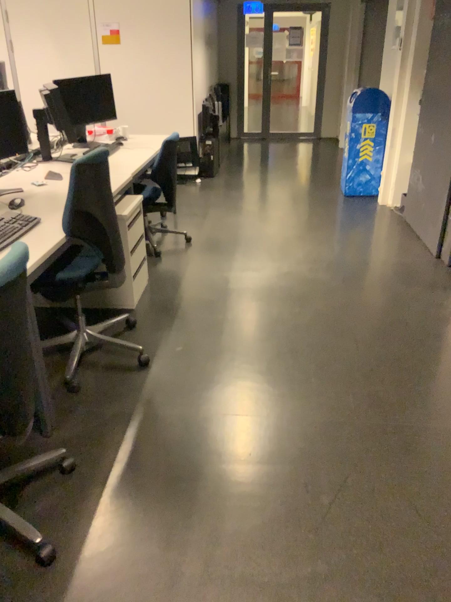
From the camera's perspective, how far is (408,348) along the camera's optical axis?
2.72m

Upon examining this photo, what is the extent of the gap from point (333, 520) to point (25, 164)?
290 cm

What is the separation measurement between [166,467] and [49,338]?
1.13 meters

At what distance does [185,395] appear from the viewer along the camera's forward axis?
7.75 ft

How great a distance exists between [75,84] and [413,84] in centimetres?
278

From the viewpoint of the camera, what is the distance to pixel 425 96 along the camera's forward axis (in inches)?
163

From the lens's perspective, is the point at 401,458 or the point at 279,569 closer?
the point at 279,569

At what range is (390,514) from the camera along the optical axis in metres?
1.74

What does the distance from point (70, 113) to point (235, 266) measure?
172cm

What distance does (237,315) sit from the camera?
306cm

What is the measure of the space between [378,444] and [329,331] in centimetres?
92

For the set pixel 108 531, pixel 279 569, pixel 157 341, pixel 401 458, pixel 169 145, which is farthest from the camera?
pixel 169 145

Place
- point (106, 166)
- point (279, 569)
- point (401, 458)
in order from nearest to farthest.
point (279, 569), point (401, 458), point (106, 166)

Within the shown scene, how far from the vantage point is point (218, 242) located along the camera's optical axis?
423 centimetres

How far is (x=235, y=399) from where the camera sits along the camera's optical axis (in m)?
2.32

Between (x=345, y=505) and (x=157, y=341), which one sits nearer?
(x=345, y=505)

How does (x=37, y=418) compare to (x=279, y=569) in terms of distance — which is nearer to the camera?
(x=279, y=569)

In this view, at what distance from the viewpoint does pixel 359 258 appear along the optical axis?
12.8ft

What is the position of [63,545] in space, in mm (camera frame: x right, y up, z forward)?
(-526, -818, 1642)

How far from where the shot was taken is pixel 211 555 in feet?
5.26

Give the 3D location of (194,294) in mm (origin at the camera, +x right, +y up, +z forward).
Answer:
(-196, 3, 3336)

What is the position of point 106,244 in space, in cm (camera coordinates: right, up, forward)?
(-55, 23, 233)

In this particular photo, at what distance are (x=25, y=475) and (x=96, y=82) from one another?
11.1 ft
